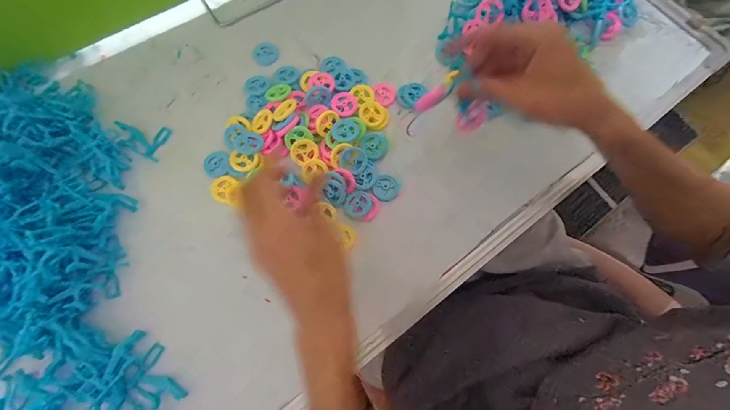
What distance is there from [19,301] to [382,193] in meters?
0.34

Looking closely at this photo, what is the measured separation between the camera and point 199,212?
0.36m

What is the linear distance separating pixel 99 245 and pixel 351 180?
0.26 m

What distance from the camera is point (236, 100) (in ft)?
1.27

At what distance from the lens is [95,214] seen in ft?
1.07

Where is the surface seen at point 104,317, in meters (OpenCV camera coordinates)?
(-0.244, 0.105, 0.307)

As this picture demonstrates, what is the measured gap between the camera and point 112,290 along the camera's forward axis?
1.041 ft

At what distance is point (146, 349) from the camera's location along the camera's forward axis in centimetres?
30.8

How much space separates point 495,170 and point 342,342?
0.31 m

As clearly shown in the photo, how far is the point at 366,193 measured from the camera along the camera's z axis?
351 millimetres

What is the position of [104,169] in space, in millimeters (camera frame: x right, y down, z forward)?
(-271, -37, 341)

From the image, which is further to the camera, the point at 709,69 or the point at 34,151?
the point at 709,69

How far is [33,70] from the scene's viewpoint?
1.263 feet

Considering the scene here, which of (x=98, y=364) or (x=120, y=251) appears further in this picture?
(x=120, y=251)

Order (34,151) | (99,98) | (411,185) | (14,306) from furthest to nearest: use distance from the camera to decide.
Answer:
(411,185) > (99,98) > (34,151) > (14,306)

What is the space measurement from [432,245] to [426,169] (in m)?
0.12

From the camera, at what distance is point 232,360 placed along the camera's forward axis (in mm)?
329

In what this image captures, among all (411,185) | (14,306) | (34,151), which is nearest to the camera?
(14,306)

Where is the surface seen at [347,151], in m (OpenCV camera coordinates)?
(-0.019, -0.057, 0.349)

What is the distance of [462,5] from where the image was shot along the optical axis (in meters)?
0.41

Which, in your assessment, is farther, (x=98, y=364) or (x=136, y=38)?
(x=136, y=38)

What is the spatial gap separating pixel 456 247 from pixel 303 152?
0.955ft

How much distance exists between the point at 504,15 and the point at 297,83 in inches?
9.42
